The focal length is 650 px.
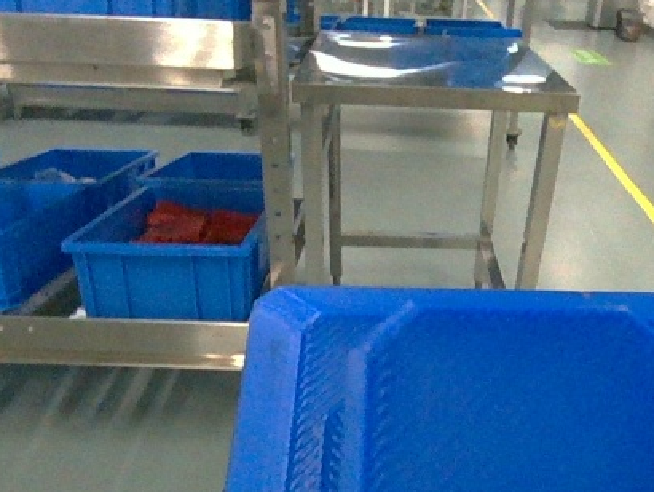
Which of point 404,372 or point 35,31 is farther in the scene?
point 35,31

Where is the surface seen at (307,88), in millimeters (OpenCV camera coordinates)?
(-34, -290, 1240)

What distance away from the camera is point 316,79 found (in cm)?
128.3

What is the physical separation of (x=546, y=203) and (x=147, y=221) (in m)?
0.953

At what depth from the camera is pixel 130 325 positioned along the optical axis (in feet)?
4.234

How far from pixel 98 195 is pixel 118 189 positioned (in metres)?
0.094

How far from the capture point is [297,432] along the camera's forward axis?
0.069 m

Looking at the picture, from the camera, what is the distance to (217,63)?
103.4 centimetres

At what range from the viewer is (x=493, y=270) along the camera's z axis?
5.996 ft

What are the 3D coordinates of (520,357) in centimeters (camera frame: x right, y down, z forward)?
(2.0, 1.2, 6.5)

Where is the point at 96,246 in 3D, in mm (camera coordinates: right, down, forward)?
(-428, 5, 1260)

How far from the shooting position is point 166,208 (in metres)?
1.674

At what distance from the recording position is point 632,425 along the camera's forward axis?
0.197 ft

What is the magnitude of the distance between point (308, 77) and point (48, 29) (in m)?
0.461

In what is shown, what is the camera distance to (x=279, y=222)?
4.276 feet

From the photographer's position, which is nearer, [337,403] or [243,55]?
[337,403]

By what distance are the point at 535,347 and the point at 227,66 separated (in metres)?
1.023

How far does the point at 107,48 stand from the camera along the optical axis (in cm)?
103.5

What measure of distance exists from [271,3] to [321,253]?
50.6cm

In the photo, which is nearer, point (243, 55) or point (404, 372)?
point (404, 372)
